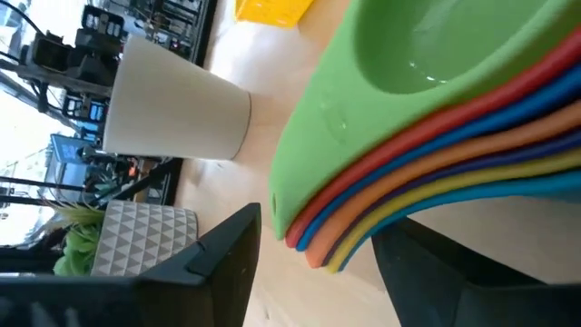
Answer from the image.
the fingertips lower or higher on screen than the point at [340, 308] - Higher
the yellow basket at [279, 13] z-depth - 26.5 cm
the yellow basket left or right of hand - Left
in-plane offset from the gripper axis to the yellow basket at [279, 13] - 2.2 cm left / 8.9 cm up
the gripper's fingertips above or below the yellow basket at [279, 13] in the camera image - Below
